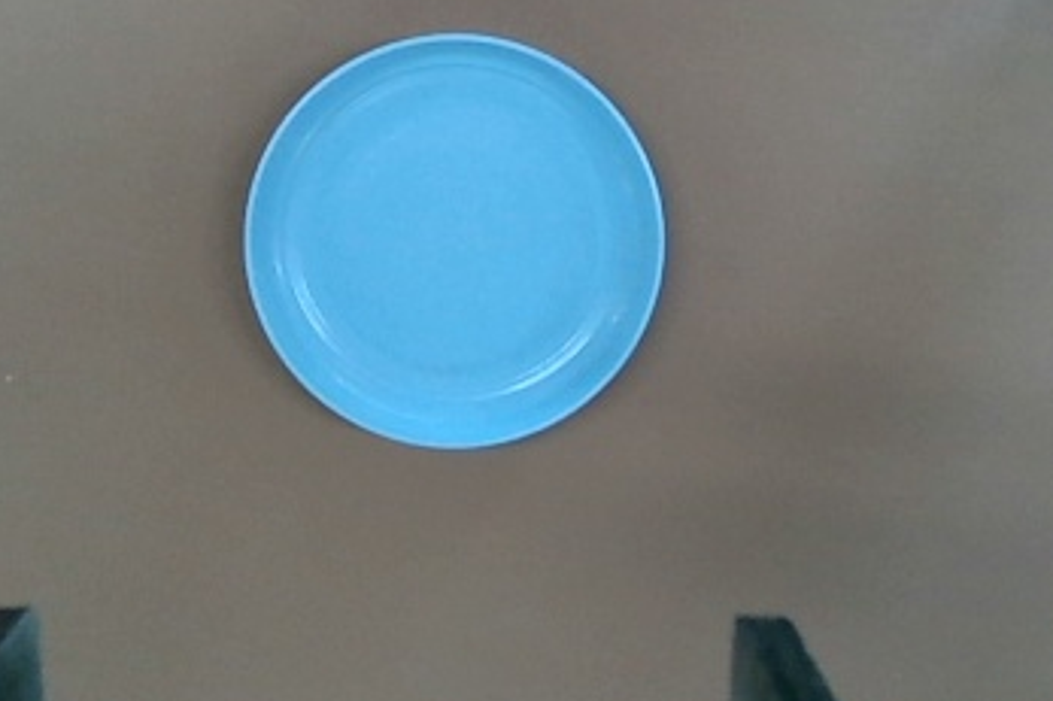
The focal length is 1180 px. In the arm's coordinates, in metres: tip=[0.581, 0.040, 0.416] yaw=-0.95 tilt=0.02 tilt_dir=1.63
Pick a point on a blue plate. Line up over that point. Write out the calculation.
Blue plate: pixel (456, 210)
Spot straight below the gripper: (456, 248)
Error right in the image ≈ 0.000 m
Error up in the image ≈ 0.019 m
Image right, in the arm's axes = (cos(yaw), sin(yaw)) = (cos(-0.95), sin(-0.95)) = (0.582, -0.813)
Image up, in the arm's axes = (-sin(yaw), cos(yaw)) = (0.813, 0.582)
Move = error right × image right + error up × image up = 0.000 × (0.582, -0.813) + 0.019 × (0.813, 0.582) = (0.015, 0.011) m
Goal = tip + move = (0.581, 0.040) + (0.015, 0.011) = (0.596, 0.051) m
Length of the move = √(0.015² + 0.011²) = 0.019 m
Lined up to begin with (within 0.02 m)? 0.019 < 0.02, so yes
